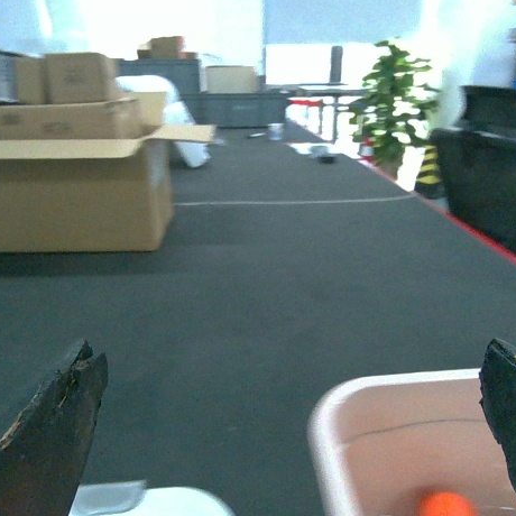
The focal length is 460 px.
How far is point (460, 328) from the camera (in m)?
0.728
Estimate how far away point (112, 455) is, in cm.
48.9
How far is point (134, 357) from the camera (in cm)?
65.5
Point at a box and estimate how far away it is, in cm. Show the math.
Position in the image: (110, 118)
Edge pixels: (65, 105), (68, 138)
Span in the image = √((68 − 65)² + (138 − 105)²) = 33 px
Real span ≈ 6.6 cm
Distance = focal length × real span ÷ span in the image = 460 × 6.6 ÷ 33 = 92.0 cm
